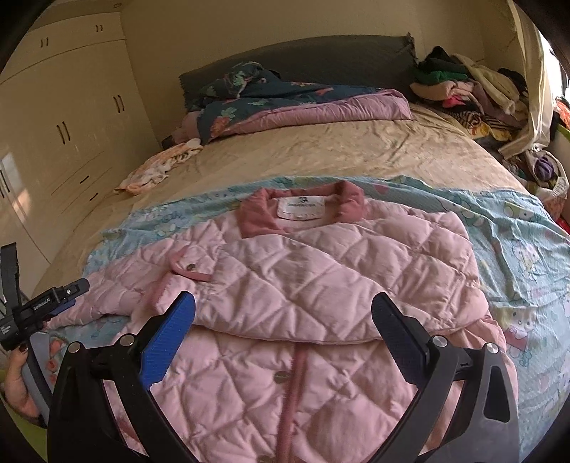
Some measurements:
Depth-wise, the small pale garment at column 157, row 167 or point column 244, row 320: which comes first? Point column 244, row 320, I think.
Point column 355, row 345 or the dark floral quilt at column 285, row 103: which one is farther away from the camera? The more distant is the dark floral quilt at column 285, row 103.
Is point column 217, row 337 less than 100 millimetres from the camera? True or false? false
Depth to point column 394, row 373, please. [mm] Point column 394, row 373 sits about 159 millimetres away.
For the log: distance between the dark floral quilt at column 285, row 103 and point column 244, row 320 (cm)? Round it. approx 111 centimetres
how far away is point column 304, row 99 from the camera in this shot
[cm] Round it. About 101 centimetres.
